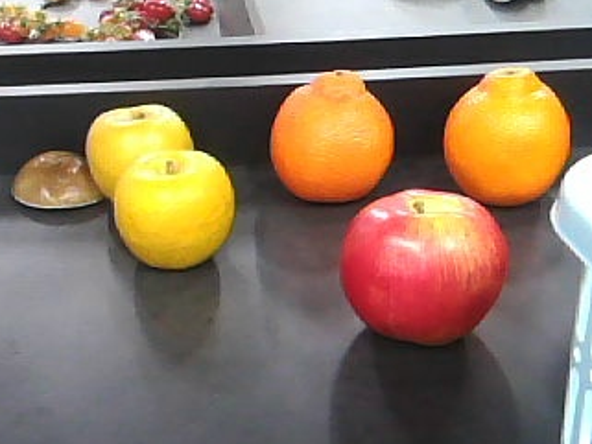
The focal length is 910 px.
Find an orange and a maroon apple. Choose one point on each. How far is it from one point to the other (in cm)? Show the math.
Orange: pixel (506, 142), depth ≈ 64.4 cm
Maroon apple: pixel (423, 258), depth ≈ 48.8 cm
Offset in the image plane ≈ 13.0 cm
Depth offset = 64.4 − 48.8 = 15.6 cm
Straight-line distance = √(offset in the image plane² + depth offset²) = √(13.0² + 15.6²) = 20.3 cm
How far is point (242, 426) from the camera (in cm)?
48.3
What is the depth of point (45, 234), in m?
0.67
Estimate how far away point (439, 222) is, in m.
0.49
